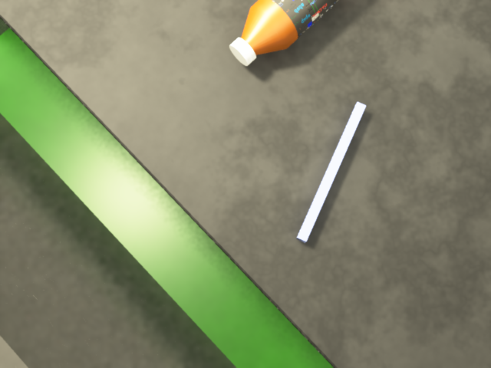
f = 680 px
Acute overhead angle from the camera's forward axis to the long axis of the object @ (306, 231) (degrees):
25°
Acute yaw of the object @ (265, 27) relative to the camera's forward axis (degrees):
47°
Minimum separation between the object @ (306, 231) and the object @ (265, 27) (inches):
3.9 inches
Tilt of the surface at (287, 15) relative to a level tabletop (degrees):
23°
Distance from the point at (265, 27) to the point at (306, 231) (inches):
9.0 inches
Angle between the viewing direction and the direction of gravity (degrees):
11°
